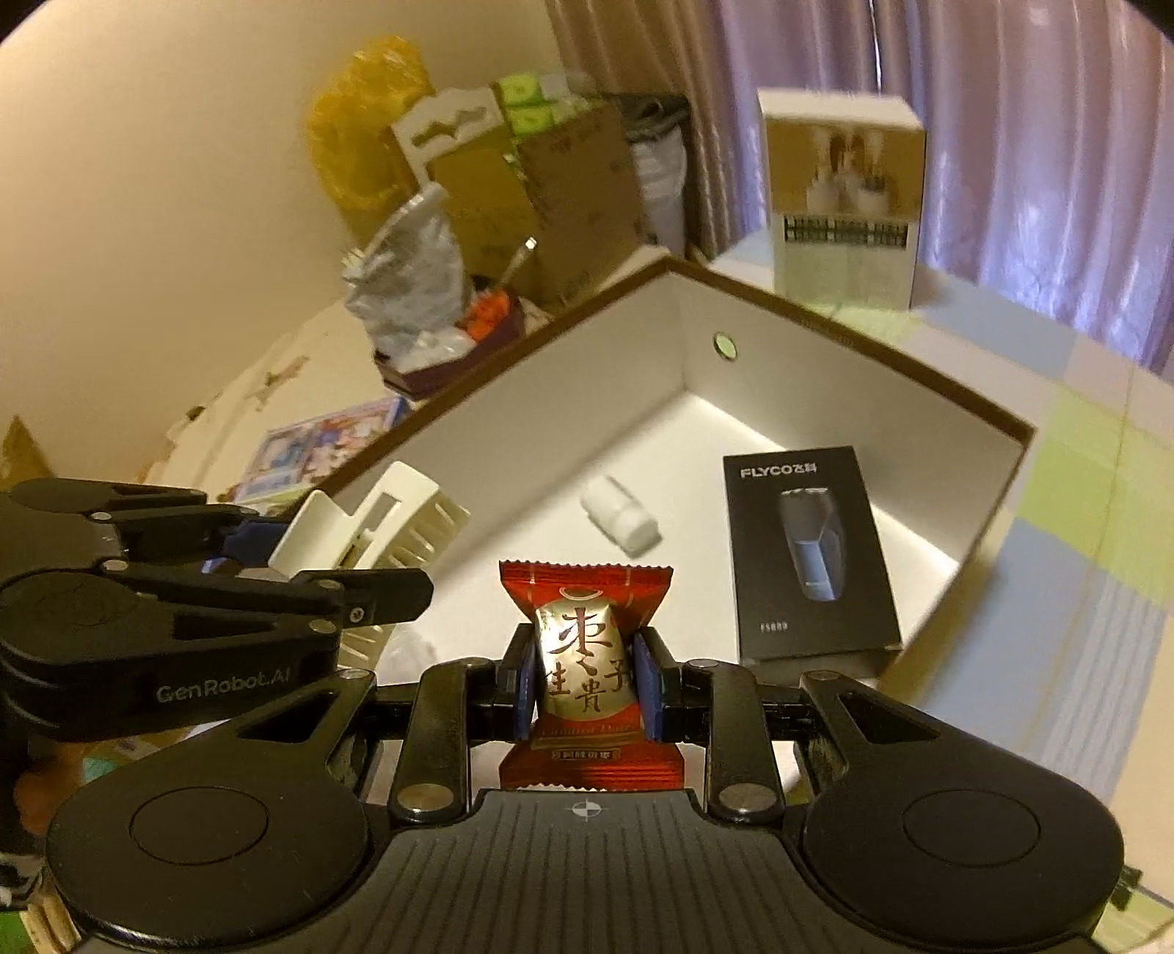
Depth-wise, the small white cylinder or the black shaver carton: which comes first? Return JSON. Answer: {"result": "black shaver carton"}
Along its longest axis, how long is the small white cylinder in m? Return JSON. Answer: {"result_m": 0.055}
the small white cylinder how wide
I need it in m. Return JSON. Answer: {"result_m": 0.028}
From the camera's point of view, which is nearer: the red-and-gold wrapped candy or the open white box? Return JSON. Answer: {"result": "red-and-gold wrapped candy"}
